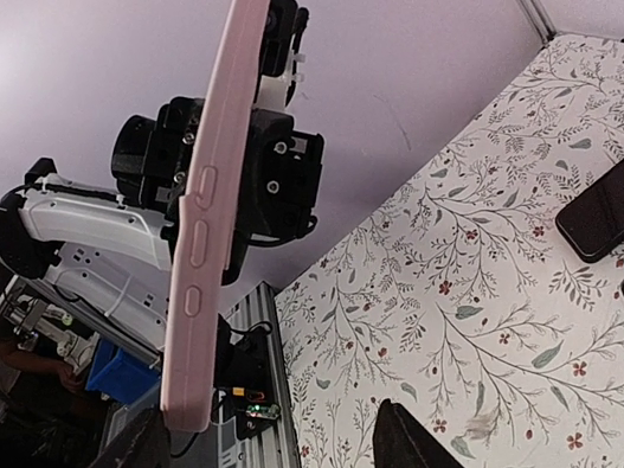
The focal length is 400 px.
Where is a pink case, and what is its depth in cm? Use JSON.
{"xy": [208, 204], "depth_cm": 9.8}
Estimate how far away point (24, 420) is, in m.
2.671
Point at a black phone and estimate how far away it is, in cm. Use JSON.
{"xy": [605, 213], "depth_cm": 29.8}
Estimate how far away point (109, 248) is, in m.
0.371
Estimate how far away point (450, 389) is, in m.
0.342
